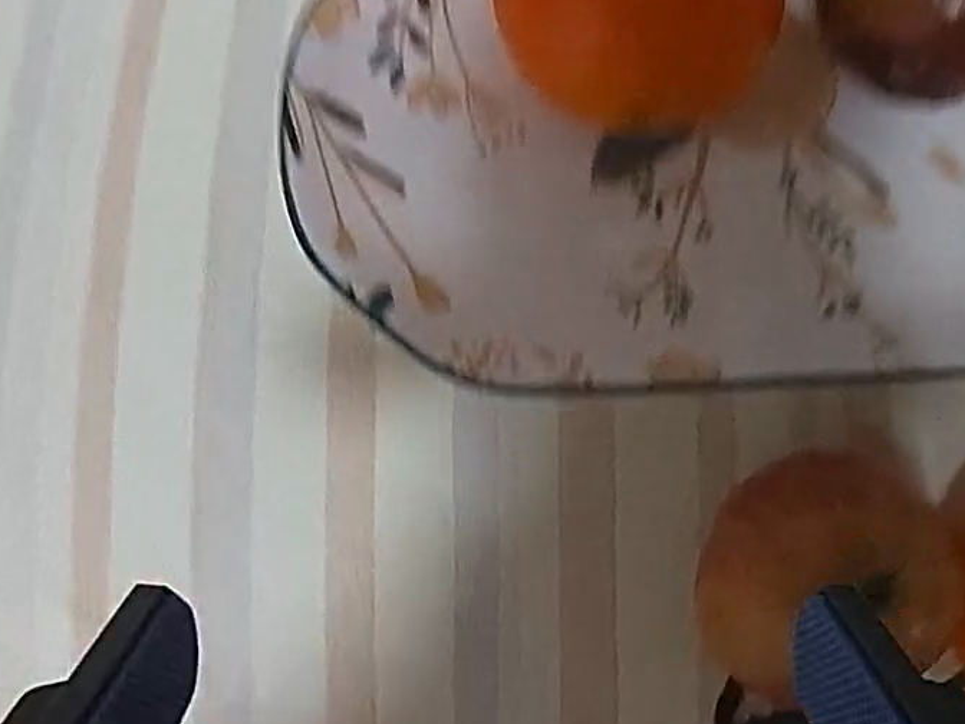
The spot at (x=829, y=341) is 1.9 cm above the work surface.
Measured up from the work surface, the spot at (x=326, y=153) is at 2.1 cm.
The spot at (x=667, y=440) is 0.0 cm above the work surface.
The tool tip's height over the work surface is 10.2 cm.
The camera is 23.7 cm above the work surface.
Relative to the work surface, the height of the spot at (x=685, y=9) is 6.9 cm.
